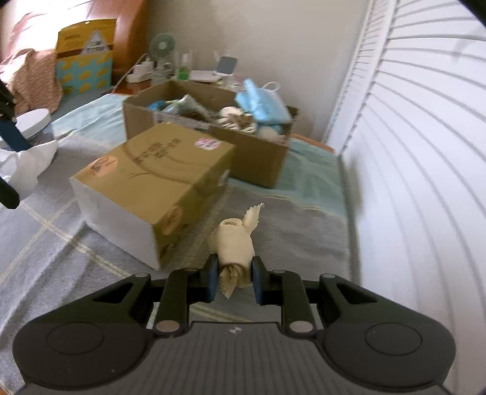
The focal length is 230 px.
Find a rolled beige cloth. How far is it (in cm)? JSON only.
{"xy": [235, 243], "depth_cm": 14.4}
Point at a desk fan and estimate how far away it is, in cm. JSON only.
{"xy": [162, 49], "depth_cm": 63.6}
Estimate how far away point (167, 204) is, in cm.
15.0
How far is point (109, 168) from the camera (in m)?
0.162
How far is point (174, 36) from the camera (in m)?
0.769
